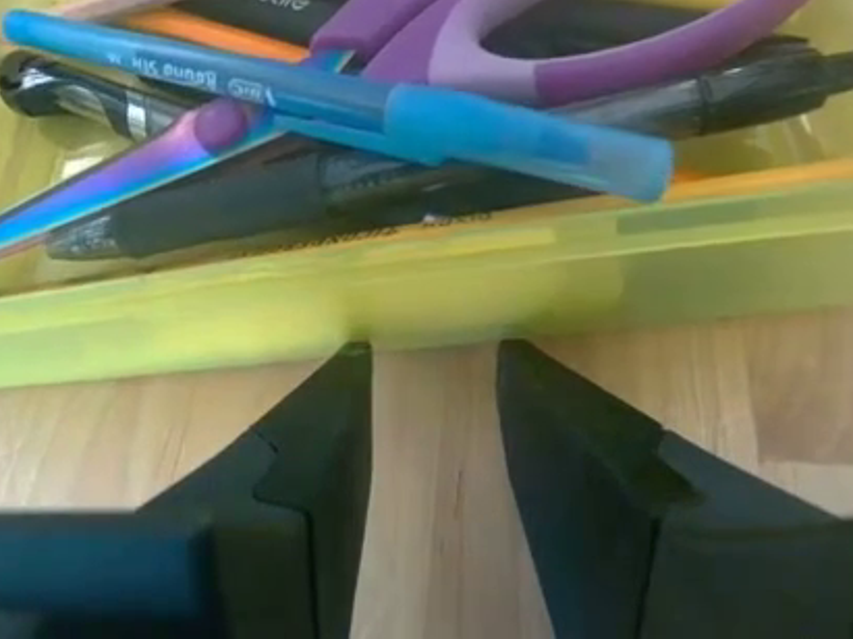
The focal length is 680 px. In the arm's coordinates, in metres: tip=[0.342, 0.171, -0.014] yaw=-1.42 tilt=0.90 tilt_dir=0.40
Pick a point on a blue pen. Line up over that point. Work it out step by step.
Blue pen: pixel (418, 123)
Going straight down, the gripper lands at: (447, 381)
Error right in the picture ≈ 0.004 m
Error up in the picture ≈ 0.022 m
Picture right, in the arm's axes = (cos(yaw), sin(yaw)) = (cos(-1.42), sin(-1.42)) = (0.150, -0.989)
Picture up, in the arm's axes = (-sin(yaw), cos(yaw)) = (0.989, 0.150)
Move = error right × picture right + error up × picture up = 0.004 × (0.150, -0.989) + 0.022 × (0.989, 0.150) = (0.022, -0.001) m
New position = tip + move = (0.342, 0.171) + (0.022, -0.001) = (0.364, 0.170) m
Length of the move = √(0.022² + (-0.001)²) = 0.022 m
Lined up already (within 0.02 m)? 0.022 ≥ 0.02, so no
